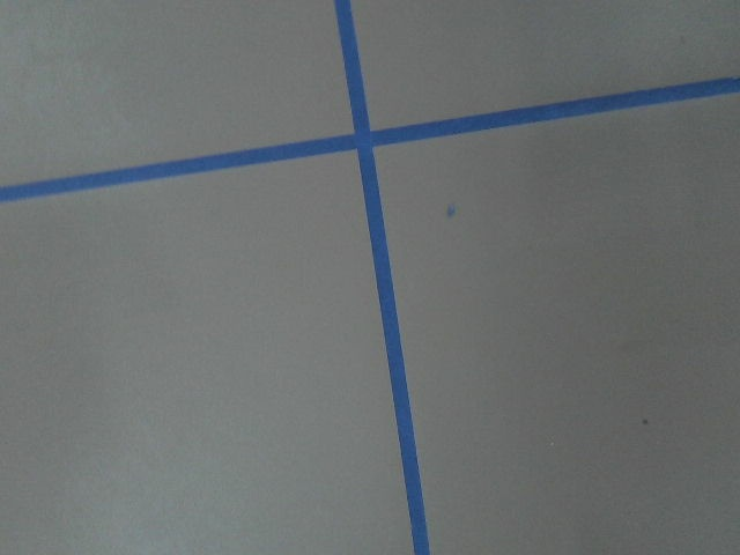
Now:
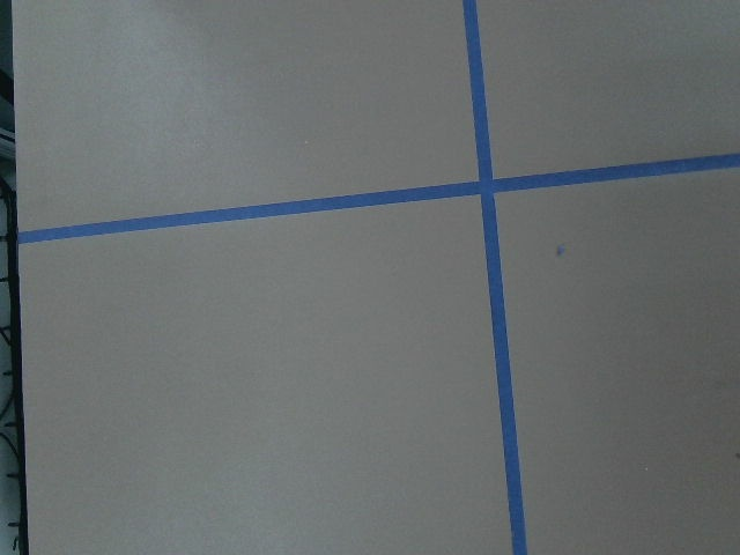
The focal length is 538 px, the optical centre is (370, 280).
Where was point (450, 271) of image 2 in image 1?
[328, 240]
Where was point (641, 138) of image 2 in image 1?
[534, 76]
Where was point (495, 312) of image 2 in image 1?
[382, 285]
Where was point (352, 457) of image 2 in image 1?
[230, 460]
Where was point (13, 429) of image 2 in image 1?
out of view
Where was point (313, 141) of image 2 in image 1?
[156, 92]
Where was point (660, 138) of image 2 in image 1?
[555, 75]
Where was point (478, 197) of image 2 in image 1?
[354, 152]
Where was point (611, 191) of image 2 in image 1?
[503, 139]
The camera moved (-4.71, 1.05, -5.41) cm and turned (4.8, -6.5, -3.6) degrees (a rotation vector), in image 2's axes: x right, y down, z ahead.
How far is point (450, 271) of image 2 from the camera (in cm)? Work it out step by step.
Match in image 1: (328, 240)
Lens distortion: small
Without the rotation = (328, 240) rotated by (-4.8, 6.5, 3.6) degrees = (390, 285)
Disparity in x = 390 − 450 = -60 px
Pixels from centre = 390 − 370 = 20 px
Depth = (focal length × move right − pixels from centre × move ahead) / disparity = (538 × (-4.71) − 20 × (-5.41)) / (-60) = (-2533.98 − (-108.2)) / (-60) = -2425.78 / (-60) = 40.4 cm
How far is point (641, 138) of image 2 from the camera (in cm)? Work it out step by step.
Match in image 1: (534, 76)
Lens distortion: small
Without the rotation = (534, 76) rotated by (-4.8, 6.5, 3.6) degrees = (609, 131)
Disparity in x = 609 − 641 = -32 px
Pixels from centre = 609 − 370 = 239 px
Depth = (focal length × move right − pixels from centre × move ahead) / disparity = (538 × (-4.71) − 239 × (-5.41)) / (-32) = (-2533.98 − (-1292.99)) / (-32) = -1240.99 / (-32) = 38.8 cm
